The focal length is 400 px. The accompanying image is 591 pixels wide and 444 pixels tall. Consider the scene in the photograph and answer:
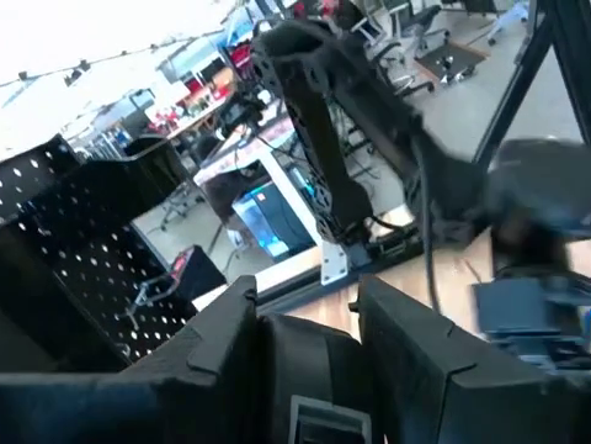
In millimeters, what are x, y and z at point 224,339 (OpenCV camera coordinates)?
(-12, 20, 68)

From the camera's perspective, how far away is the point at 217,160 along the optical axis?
2.216 metres

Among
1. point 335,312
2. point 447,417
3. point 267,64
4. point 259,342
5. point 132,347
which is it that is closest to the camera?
point 447,417

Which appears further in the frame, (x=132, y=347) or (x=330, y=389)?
(x=132, y=347)

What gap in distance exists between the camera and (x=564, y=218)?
256 millimetres

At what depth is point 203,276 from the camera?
2744 mm

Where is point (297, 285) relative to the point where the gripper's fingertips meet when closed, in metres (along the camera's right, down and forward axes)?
(-0.002, 0.098, 0.633)

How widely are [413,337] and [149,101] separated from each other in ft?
17.900

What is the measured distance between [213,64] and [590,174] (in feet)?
16.260

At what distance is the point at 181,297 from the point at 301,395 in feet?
1.369

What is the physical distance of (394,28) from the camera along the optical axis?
184.03 inches

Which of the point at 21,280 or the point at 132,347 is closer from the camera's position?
the point at 21,280

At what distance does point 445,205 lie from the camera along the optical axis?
35.8cm

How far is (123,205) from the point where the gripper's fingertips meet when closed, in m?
0.252

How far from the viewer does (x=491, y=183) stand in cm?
31.0

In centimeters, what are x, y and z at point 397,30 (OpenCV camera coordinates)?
(117.0, -221.3, 466.3)

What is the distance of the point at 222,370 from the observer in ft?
0.200

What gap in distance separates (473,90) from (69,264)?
3699 mm

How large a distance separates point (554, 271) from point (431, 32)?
4974 millimetres

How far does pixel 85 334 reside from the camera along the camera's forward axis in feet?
1.021

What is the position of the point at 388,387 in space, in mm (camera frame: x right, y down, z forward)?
(20, 35, 85)

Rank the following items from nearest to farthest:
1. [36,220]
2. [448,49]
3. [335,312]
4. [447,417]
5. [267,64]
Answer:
[447,417] → [36,220] → [267,64] → [335,312] → [448,49]

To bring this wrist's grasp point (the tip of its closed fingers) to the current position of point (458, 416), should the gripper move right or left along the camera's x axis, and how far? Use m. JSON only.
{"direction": "right", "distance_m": 0.020}

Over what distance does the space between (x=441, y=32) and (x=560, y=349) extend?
16.350ft

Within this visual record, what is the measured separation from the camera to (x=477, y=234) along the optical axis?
33.9 cm

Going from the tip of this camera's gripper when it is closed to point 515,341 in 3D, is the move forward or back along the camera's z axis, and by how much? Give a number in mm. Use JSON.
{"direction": "forward", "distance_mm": 159}

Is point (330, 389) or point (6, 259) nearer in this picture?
point (330, 389)
